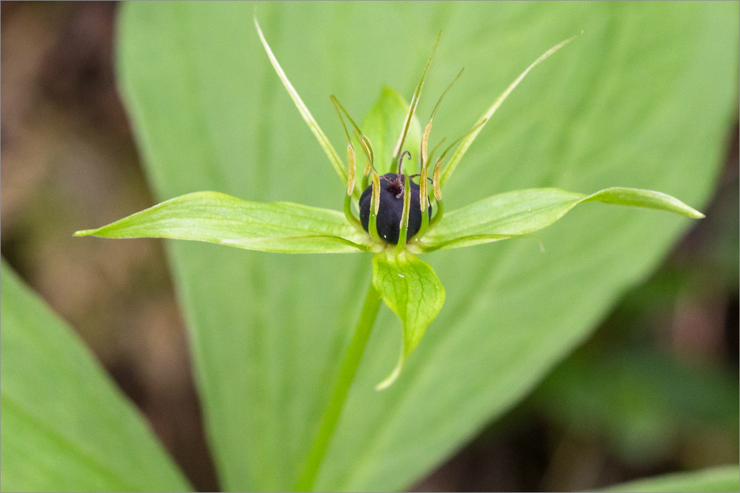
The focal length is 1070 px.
How far off is the flower seen at (381, 208) from whoever took this picture in millimeters? Digits only.
Answer: 124
Which is more close to camera, point (429, 219) or point (72, 364)?
Answer: point (429, 219)
distance from camera to the curved green leaflet seen at (241, 225) in millimeters? Digits only.
Answer: 120
Let me check the distance from the curved green leaflet seen at (241, 225) to the black ovary seen at (391, 209). (Unit: millimeters) Digits only.
Answer: 18
What distance is the black ovary seen at (391, 209) from the camera at in millimeters? Digits only.
Answer: 124
200 mm — is point (391, 185) closer than that to the camera?
Answer: Yes
